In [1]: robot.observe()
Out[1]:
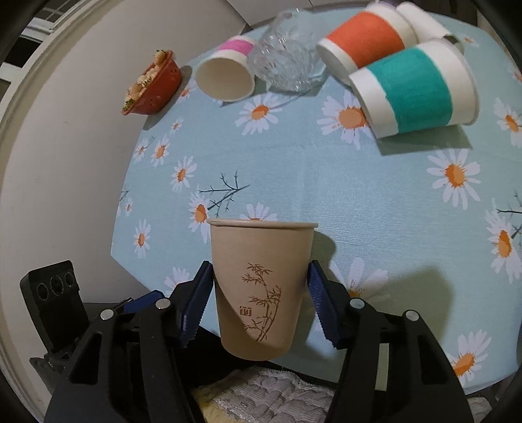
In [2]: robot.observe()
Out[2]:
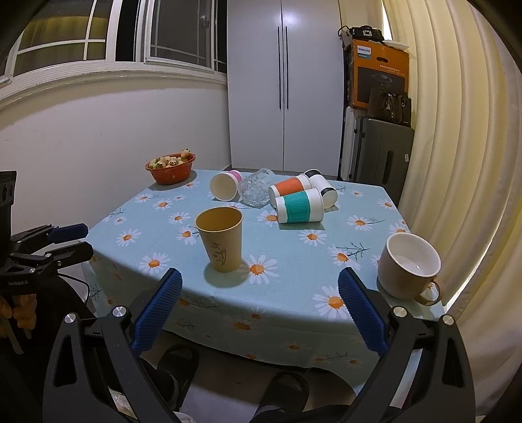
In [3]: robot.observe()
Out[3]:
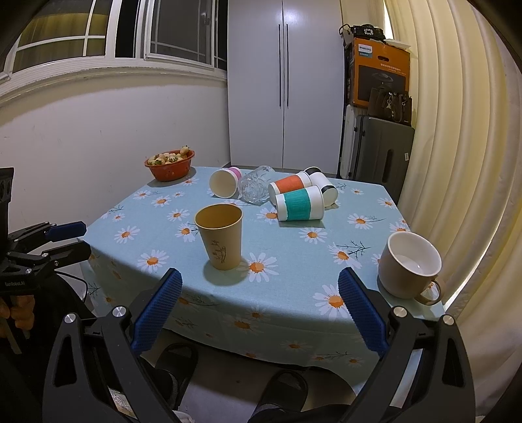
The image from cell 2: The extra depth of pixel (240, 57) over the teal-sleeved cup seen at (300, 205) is 946 mm.
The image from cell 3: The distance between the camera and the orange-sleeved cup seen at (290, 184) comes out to 449 mm.
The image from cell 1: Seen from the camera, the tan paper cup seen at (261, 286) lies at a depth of 96 mm.
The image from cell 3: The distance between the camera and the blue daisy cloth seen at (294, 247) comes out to 348 mm.
